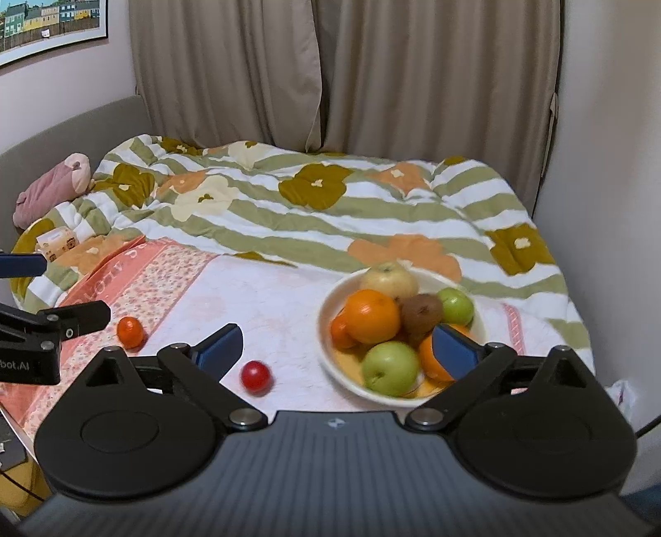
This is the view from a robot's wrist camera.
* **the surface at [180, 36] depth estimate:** 45.0 inches
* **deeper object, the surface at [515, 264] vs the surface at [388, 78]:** the surface at [388, 78]
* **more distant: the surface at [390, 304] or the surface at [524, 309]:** the surface at [524, 309]
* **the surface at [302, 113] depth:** 47.0 inches
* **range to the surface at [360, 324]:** 11.4 inches
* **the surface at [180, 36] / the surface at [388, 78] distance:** 43.1 inches
